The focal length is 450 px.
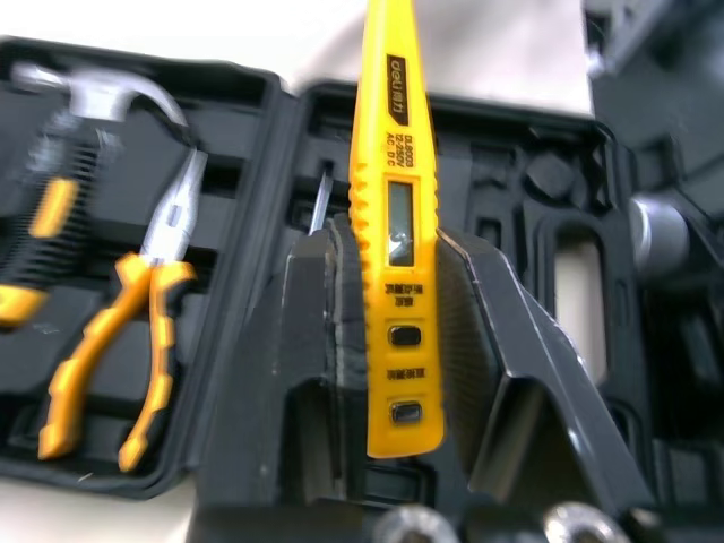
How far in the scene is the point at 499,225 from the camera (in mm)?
239

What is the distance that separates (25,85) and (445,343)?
28.3 cm

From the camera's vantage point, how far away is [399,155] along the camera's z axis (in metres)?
0.10

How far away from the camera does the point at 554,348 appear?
0.201 ft

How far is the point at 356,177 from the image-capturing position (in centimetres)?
9.5

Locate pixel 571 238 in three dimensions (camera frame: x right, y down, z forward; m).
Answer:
(0.111, -0.017, 0.236)

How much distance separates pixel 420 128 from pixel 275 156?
14.9cm

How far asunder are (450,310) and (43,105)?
0.26 m

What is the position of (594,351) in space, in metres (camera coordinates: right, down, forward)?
(0.112, 0.039, 0.214)

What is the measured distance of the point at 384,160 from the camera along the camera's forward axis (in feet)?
0.31

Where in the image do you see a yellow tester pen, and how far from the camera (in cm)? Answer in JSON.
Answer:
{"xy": [389, 204], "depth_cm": 9.1}

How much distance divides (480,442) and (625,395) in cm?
16.7

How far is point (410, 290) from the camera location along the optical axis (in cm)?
8.7

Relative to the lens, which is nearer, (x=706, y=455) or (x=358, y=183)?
(x=358, y=183)

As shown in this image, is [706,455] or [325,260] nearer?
[325,260]

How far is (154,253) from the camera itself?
205 millimetres

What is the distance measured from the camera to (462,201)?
23.8 cm

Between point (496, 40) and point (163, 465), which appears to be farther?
point (496, 40)
